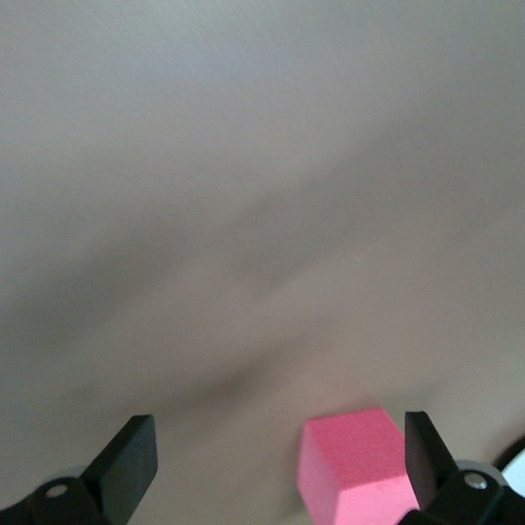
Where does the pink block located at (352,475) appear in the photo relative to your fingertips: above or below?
below

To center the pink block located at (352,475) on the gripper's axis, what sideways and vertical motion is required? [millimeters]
36 millimeters to the right, 72 millimeters down

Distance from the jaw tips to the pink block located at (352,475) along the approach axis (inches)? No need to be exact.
3 inches

